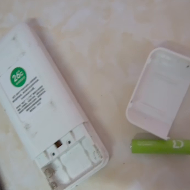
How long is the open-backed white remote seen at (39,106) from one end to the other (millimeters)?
124 mm
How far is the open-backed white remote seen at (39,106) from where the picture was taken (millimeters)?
142 mm
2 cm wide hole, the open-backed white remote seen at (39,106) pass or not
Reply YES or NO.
NO
